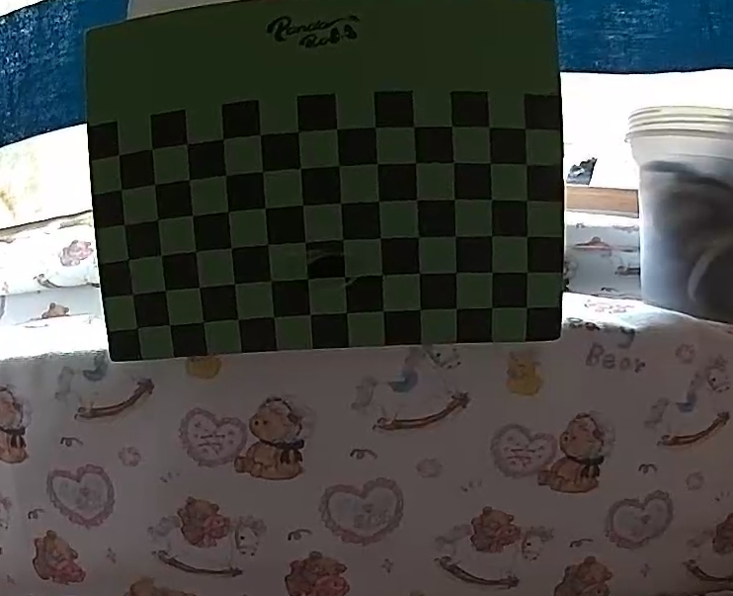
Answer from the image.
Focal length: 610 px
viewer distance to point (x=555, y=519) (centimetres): 26
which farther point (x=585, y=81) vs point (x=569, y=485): point (x=585, y=81)
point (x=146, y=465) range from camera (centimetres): 25
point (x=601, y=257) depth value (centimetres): 35
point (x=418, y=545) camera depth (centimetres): 26
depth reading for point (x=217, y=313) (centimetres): 22
